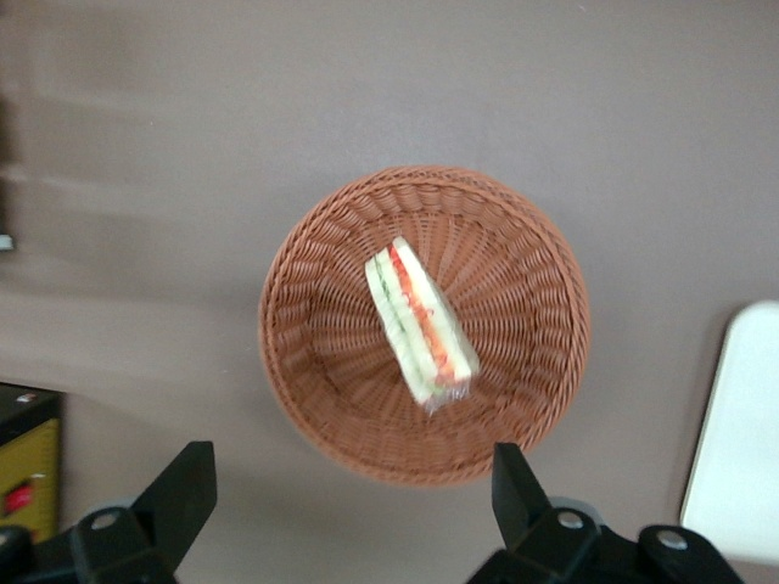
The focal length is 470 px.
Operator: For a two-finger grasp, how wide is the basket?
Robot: Around 11.4 in.
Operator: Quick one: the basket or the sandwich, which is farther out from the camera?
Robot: The basket.
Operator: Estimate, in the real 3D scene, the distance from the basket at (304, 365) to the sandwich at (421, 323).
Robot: Around 5.7 in.
